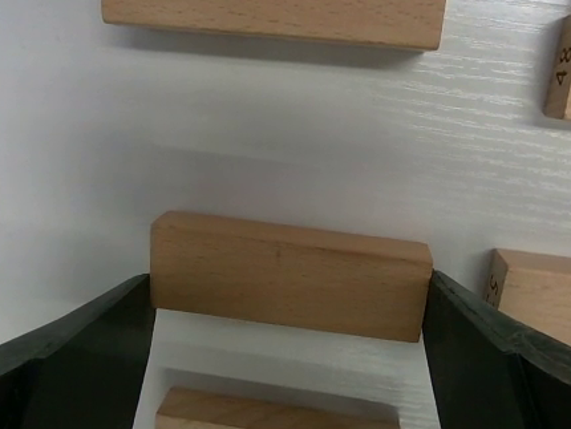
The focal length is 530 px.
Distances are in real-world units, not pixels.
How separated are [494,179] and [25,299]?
147 mm

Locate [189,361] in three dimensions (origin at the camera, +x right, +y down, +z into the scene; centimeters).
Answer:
(-3.1, 4.7, 16.8)

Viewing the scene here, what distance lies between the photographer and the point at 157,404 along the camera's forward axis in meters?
0.174

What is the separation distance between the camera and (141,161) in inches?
5.96

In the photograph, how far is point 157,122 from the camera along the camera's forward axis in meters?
0.148

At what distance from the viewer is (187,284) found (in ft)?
0.467

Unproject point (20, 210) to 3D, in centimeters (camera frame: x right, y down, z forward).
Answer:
(-8.0, -0.1, 16.1)

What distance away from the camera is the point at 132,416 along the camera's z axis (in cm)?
12.8

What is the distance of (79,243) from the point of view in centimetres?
16.1

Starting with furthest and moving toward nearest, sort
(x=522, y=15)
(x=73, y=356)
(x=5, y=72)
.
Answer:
(x=5, y=72), (x=522, y=15), (x=73, y=356)

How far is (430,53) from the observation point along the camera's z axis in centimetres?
13.3

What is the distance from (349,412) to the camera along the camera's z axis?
0.165 metres

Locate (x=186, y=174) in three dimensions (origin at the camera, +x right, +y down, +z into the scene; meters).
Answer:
(-0.028, -0.011, 0.151)

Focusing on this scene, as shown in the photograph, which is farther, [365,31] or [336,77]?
[336,77]

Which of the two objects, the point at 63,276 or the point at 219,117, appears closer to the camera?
the point at 219,117

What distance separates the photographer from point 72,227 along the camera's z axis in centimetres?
16.0

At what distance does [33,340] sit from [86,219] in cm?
6.6

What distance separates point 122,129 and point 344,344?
0.090 metres

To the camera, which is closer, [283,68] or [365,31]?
[365,31]

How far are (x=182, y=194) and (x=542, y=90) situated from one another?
0.101 m

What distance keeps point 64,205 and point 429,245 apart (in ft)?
0.353

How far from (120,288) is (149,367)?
0.163 ft

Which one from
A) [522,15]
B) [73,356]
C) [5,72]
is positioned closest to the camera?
[73,356]
